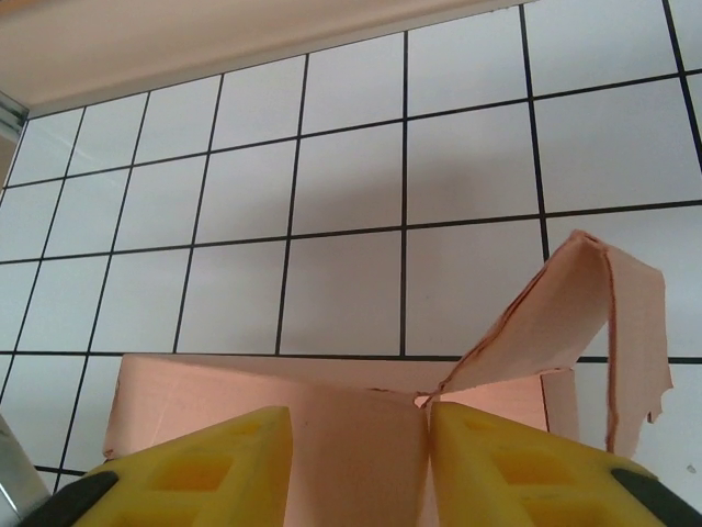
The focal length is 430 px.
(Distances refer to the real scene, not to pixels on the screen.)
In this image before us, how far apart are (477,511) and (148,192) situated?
0.458 metres

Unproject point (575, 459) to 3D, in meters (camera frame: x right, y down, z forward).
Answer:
(0.034, 0.029, 0.066)

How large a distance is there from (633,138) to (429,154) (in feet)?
0.471

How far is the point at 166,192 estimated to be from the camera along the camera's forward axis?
43.5 centimetres

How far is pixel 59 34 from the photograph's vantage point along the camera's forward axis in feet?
1.557

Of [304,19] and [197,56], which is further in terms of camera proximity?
[197,56]

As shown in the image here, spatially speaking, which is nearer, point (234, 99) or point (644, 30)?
point (644, 30)

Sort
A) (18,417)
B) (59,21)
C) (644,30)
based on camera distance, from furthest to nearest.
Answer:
(59,21) > (18,417) > (644,30)

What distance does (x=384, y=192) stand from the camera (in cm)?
35.3

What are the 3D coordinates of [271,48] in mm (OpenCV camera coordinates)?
(-83, -229, 451)

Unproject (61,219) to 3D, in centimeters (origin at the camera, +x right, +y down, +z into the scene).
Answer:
(-32.0, -5.4, 47.6)

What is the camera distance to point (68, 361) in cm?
40.7

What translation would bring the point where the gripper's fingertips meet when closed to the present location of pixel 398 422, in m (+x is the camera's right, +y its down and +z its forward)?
(0.010, 0.004, 0.014)

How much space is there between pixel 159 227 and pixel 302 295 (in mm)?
177

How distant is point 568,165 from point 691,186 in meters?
0.075

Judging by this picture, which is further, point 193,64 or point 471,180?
point 193,64

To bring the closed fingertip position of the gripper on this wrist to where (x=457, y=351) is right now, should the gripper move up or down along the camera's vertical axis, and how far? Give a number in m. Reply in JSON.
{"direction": "down", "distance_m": 0.023}

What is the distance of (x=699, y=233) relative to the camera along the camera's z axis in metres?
0.270

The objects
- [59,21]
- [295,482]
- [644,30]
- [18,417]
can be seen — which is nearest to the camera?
[295,482]

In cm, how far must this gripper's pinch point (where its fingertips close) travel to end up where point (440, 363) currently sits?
21.5

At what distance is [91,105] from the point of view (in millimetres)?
526

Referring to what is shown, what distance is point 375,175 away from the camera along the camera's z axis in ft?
1.185

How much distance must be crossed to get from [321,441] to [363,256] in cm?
23.1

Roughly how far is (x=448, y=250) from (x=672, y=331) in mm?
146

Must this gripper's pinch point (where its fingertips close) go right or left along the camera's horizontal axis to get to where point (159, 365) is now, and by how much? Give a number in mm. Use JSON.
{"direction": "left", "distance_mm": 73}

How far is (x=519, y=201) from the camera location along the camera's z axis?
0.314 m

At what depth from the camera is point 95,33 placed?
1.540ft
